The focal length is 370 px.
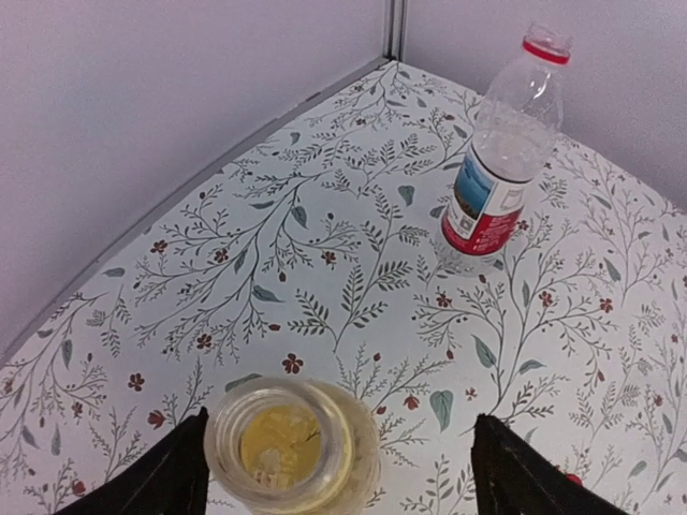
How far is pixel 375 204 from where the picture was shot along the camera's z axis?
38.4 centimetres

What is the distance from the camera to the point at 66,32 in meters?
0.21

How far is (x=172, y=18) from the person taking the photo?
0.955 ft

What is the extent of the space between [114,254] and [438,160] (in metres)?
0.39

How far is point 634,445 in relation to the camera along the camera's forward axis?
0.22m

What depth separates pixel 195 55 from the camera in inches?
13.41

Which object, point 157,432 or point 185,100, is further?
point 185,100

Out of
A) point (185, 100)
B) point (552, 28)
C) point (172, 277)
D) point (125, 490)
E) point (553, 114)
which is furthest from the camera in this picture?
point (552, 28)

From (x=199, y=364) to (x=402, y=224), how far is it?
9.25 inches

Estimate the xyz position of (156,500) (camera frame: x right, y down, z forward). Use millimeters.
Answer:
(-40, 54, 60)

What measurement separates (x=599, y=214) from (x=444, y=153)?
0.701ft

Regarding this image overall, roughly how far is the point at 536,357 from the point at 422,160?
259mm

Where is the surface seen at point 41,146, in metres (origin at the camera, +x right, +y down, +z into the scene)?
(-0.275, -0.098, 0.250)

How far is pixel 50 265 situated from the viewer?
0.31 meters

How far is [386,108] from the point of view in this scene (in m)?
0.49

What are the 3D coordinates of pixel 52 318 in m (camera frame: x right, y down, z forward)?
(-0.310, 0.071, 0.307)

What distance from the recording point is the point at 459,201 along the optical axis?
272mm

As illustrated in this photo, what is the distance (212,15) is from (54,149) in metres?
0.22

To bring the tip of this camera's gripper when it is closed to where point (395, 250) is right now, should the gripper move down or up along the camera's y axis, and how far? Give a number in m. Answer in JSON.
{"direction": "up", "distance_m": 0.054}

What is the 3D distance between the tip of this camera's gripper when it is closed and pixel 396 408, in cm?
18.9

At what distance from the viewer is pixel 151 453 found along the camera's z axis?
6.9 cm

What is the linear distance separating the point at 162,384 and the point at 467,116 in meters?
0.50

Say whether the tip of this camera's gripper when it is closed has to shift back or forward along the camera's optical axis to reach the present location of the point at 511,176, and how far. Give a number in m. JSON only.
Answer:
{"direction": "forward", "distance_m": 0.132}

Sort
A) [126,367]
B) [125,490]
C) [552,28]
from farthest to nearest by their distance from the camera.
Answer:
[552,28] → [126,367] → [125,490]

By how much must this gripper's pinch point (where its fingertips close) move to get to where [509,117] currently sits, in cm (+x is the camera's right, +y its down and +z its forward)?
(10.8, -13.9, 11.4)

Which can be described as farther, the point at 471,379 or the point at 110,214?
the point at 110,214

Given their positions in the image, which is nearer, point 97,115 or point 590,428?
point 590,428
